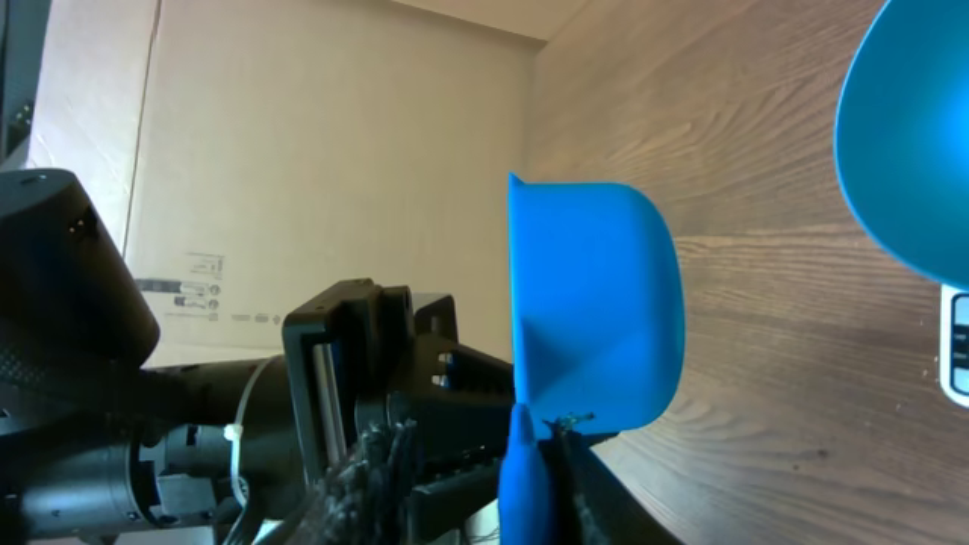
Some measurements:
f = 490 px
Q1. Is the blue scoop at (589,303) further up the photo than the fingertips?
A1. Yes

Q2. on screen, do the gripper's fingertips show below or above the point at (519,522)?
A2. Above

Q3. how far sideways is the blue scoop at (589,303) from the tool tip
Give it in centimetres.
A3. Right by 2.8 cm

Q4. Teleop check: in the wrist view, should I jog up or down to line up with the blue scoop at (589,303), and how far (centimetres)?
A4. Up by 1.1 cm

